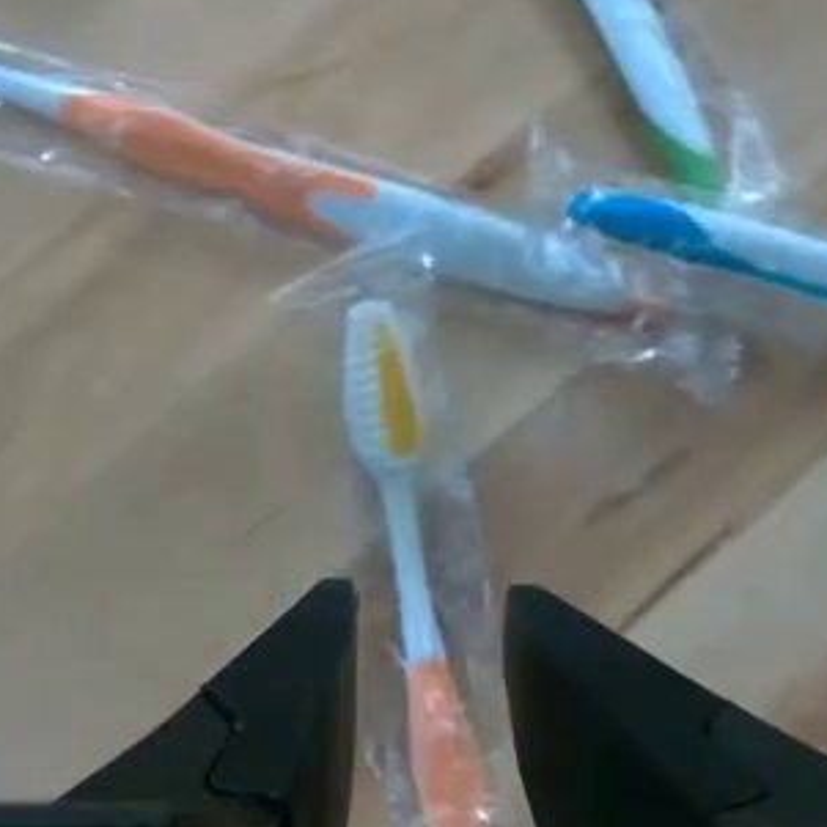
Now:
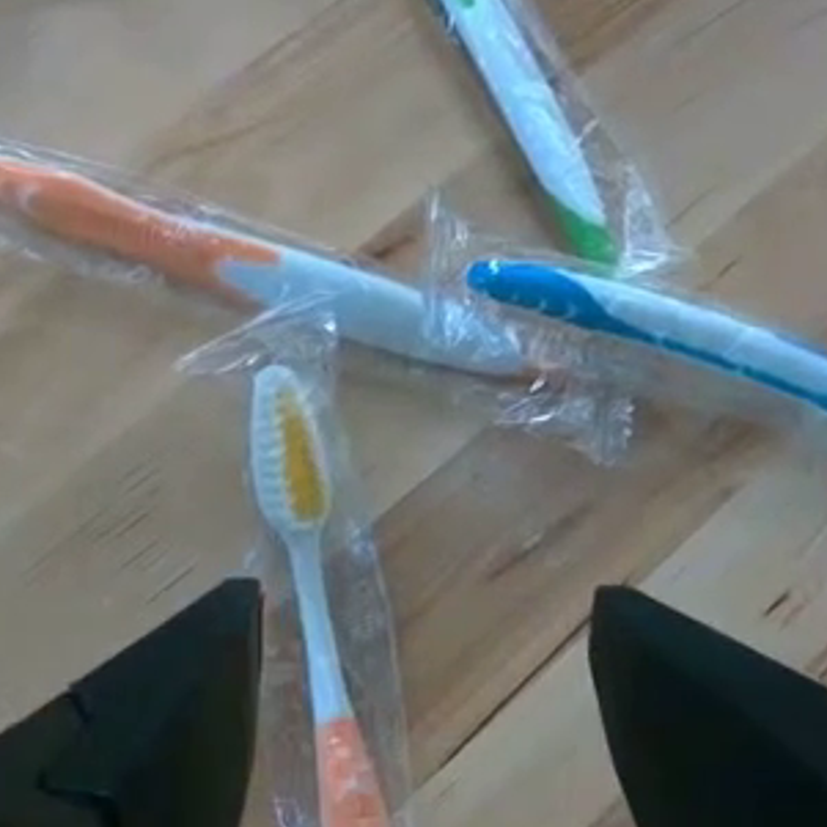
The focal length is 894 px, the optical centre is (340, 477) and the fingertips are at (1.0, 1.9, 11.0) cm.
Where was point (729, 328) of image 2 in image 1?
out of view
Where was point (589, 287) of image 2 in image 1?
[695, 218]
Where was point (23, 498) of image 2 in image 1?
[117, 435]
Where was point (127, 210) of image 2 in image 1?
[219, 144]
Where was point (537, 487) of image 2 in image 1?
[638, 427]
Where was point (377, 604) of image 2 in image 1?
[472, 545]
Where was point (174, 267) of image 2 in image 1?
[267, 202]
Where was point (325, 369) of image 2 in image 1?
[421, 304]
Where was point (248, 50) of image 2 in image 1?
out of view
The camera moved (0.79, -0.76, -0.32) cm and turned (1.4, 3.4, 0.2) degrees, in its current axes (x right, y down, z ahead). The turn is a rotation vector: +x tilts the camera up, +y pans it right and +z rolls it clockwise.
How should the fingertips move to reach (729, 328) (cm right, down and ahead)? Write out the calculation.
Match in image 1: out of view, so can't triangulate
Estimated depth ≈ 17.6 cm
Right of the camera = (x − centre x) × depth / focal length = (729 − 340) × 17.6 / 894 = 7.7 cm
Down from the camera = (y − centre y) × depth / focal length = (328 − 477) × 17.6 / 894 = -2.9 cm
Offset = (right, down, depth) − fingertips = (7.7, -2.9, 17.6) − (1.0, 1.9, 11.0) = (6.7, -4.8, 6.6) cm
Between the fingers? no
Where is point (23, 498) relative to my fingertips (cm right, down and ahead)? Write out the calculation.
Match in image 1: (117, 435)
Lens distortion: small
With the camera's turn undone = (117, 435) rotated by (-1.4, -3.4, -0.2) degrees = (60, 457)
Shift in y = 457 − 498 = -41 px
Pixels from centre = 457 − 477 = -20 px
Depth = (focal length × move down − pixels from centre × move ahead) / shift = (894 × (-0.76) − (-20) × (-0.32)) / (-41) = (-679.44 − 6.4) / (-41) = -685.84 / (-41) = 16.7 cm
Right of the camera = (x − centre x) × depth / focal length = (23 − 340) × 16.7 / 894 = -5.9 cm
Down from the camera = (y − centre y) × depth / focal length = (498 − 477) × 16.7 / 894 = 0.4 cm
Offset = (right, down, depth) − fingertips = (-5.9, 0.4, 16.7) − (1.0, 1.9, 11.0) = (-6.9, -1.5, 5.7) cm
Between the fingers? no
